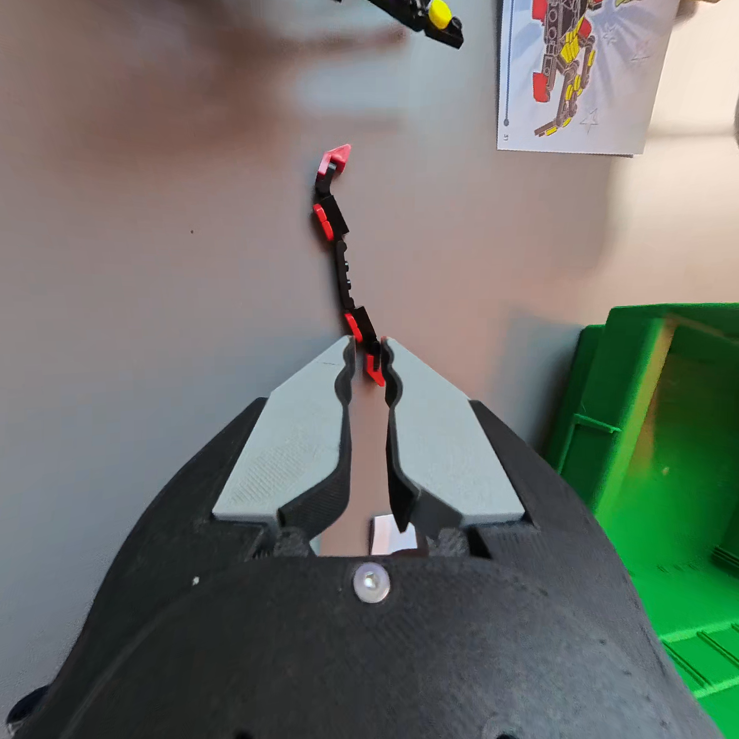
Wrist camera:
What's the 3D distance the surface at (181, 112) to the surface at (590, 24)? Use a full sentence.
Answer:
The estimated distance from the surface at (590, 24) to the surface at (181, 112) is 200 mm.
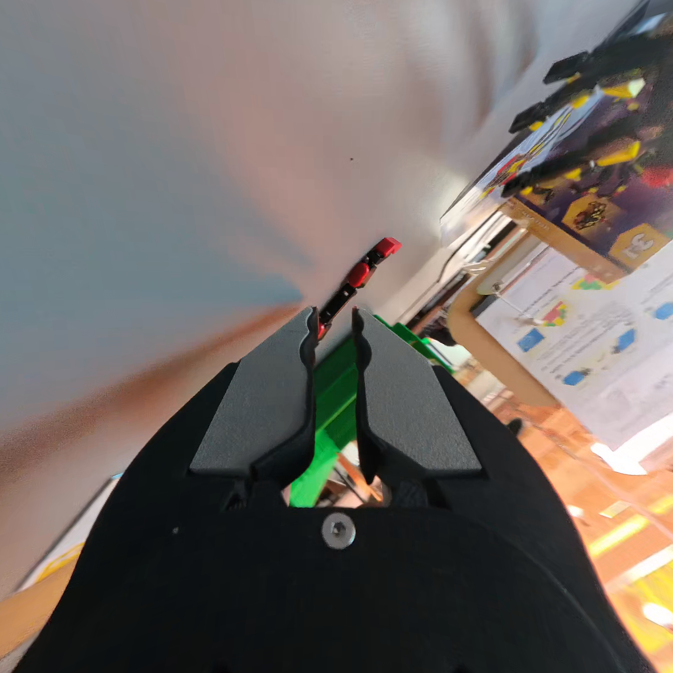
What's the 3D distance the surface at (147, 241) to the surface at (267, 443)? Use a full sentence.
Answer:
The estimated distance from the surface at (267, 443) to the surface at (147, 241) is 54 mm.
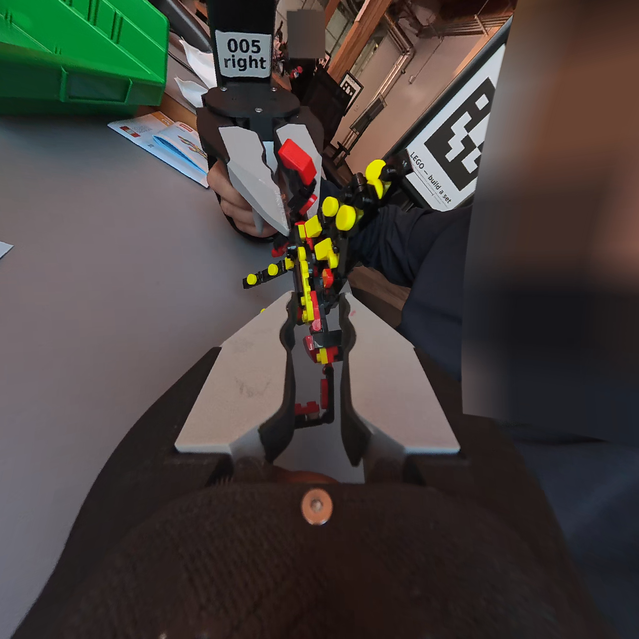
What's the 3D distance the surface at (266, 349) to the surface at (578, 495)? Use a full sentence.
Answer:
The estimated distance from the surface at (578, 495) to the surface at (266, 349) is 255 mm.
